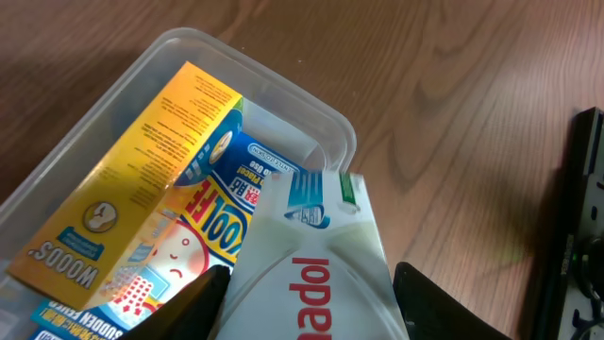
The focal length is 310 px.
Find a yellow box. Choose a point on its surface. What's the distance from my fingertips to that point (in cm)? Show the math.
Where the fingertips would meet: pixel (301, 279), depth ≈ 9.5 cm
Yellow box: pixel (80, 260), depth ≈ 14.7 cm
Forward = object depth − fingertip depth = 14.7 − 9.5 = 5.2 cm
Right of the fingertips ≈ -10.7 cm
Down from the fingertips ≈ 1.0 cm
Total distance = √(forward² + right² + down²) = √(5.2² + (-10.7)² + 1.0²) = 11.9 cm
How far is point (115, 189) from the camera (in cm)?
15.8
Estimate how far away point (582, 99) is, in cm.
39.5
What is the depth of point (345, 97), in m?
0.309
